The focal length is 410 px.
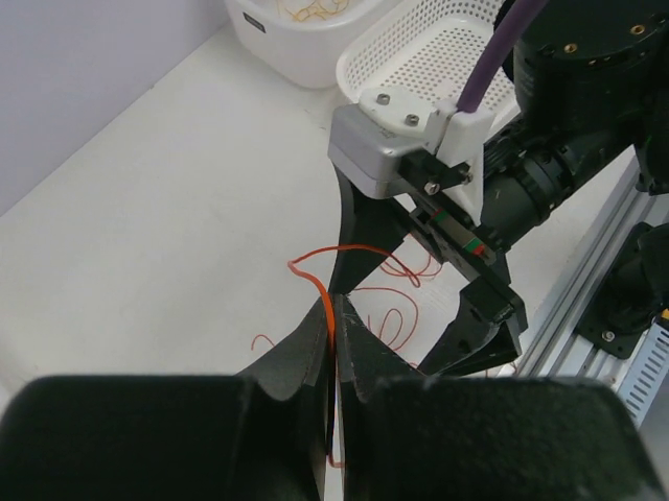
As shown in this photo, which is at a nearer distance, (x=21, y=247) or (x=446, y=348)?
(x=446, y=348)

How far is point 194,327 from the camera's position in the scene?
55.1 centimetres

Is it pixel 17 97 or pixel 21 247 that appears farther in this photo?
pixel 21 247

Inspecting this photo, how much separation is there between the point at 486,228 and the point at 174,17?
67.4 centimetres

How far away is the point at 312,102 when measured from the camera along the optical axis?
67.8 centimetres

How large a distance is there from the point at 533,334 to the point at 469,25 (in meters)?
0.549

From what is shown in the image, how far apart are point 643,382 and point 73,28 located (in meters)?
0.878

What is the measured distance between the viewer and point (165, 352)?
540mm

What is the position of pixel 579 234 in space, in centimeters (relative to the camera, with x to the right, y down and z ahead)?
(35.0, -3.3, 58.7)

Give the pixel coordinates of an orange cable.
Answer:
[330, 311]

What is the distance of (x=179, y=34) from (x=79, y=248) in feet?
1.272

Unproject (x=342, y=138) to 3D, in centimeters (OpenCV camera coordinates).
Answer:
(0.2, -5.2, 18.0)

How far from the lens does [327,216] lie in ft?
1.985

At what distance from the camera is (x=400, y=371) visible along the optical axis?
81 mm

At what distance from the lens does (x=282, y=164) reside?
63.8cm

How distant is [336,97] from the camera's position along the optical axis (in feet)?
2.234

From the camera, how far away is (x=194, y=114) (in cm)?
67.6

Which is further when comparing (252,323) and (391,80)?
(391,80)
